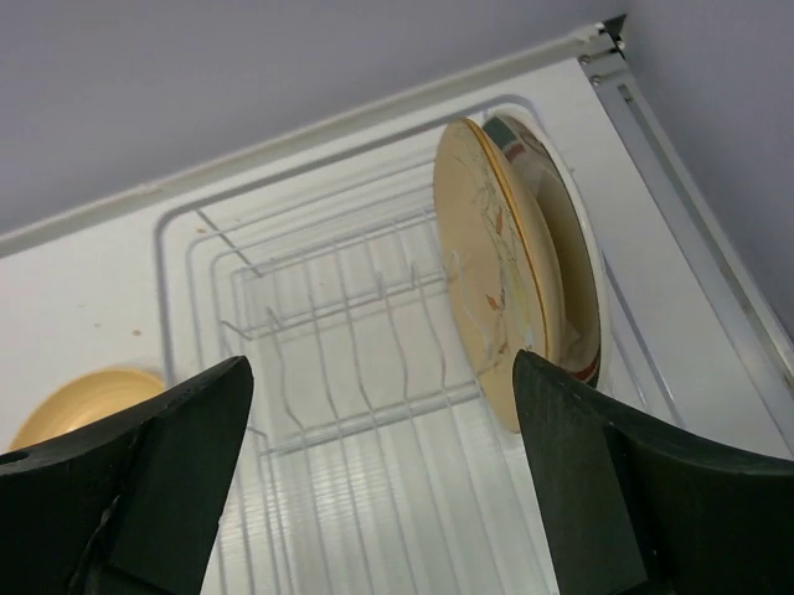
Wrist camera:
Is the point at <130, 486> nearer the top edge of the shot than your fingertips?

no

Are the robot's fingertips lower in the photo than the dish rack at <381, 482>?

no

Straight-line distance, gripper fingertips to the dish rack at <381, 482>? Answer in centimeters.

28.1 cm

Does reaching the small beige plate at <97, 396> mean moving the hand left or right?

left

